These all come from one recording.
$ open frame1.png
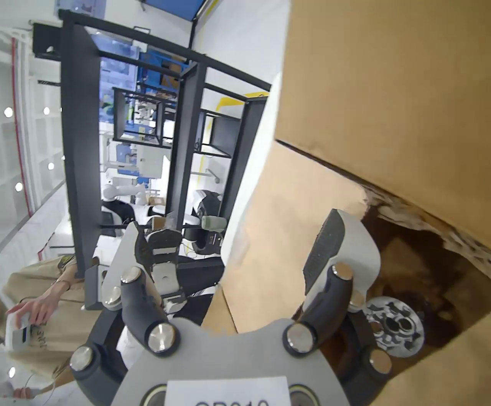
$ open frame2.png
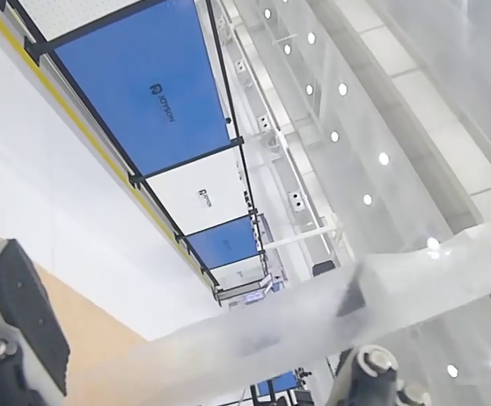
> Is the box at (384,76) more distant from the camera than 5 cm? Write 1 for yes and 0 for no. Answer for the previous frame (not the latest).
1
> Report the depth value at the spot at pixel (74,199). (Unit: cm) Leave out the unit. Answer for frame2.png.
195
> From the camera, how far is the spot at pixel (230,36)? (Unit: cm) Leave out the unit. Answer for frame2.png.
633
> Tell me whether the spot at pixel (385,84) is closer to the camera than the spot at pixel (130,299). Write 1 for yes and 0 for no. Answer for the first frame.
0
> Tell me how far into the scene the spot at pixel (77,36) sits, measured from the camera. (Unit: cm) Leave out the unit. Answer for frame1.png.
36
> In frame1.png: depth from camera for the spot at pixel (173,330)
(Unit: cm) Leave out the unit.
6
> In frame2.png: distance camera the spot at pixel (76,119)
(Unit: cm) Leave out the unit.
234
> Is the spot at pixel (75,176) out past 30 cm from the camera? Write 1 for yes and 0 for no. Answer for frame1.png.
1
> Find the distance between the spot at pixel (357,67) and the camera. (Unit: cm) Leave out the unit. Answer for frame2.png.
565
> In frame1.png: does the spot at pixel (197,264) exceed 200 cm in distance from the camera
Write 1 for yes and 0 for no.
0
